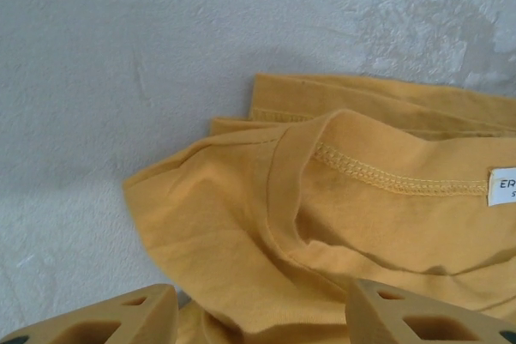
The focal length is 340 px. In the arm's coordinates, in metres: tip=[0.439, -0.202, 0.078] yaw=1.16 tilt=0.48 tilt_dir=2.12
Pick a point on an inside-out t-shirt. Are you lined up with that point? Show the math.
Inside-out t-shirt: at (242, 226)
Where the gripper would land: (233, 259)
Offset right in the picture ≈ 0.004 m
Offset up in the picture ≈ 0.011 m
Picture right, in the arm's axes = (cos(yaw), sin(yaw)) = (cos(1.16), sin(1.16)) = (0.399, 0.917)
Picture up, in the arm's axes = (-sin(yaw), cos(yaw)) = (-0.917, 0.399)
Move = offset right × picture right + offset up × picture up = 0.004 × (0.399, 0.917) + 0.011 × (-0.917, 0.399) = (-0.008, 0.008) m
New position = tip + move = (0.439, -0.202) + (-0.008, 0.008) = (0.431, -0.194) m
Length of the move = √((-0.008)² + 0.008²) = 0.011 m
Lined up (within 0.02 m)? 0.011 < 0.02, so yes
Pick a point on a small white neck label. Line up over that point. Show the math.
Small white neck label: at (511, 184)
Where the gripper would land: (233, 259)
Offset right in the picture ≈ 0.125 m
Offset up in the picture ≈ 0.027 m
Picture right, in the arm's axes = (cos(yaw), sin(yaw)) = (cos(1.16), sin(1.16)) = (0.399, 0.917)
Picture up, in the arm's axes = (-sin(yaw), cos(yaw)) = (-0.917, 0.399)
Move = offset right × picture right + offset up × picture up = 0.125 × (0.399, 0.917) + 0.027 × (-0.917, 0.399) = (0.025, 0.125) m
New position = tip + move = (0.439, -0.202) + (0.025, 0.125) = (0.464, -0.077) m
Length of the move = √(0.025² + 0.125²) = 0.127 m
Already lined up (within 0.02 m)? 0.127 ≥ 0.02, so no
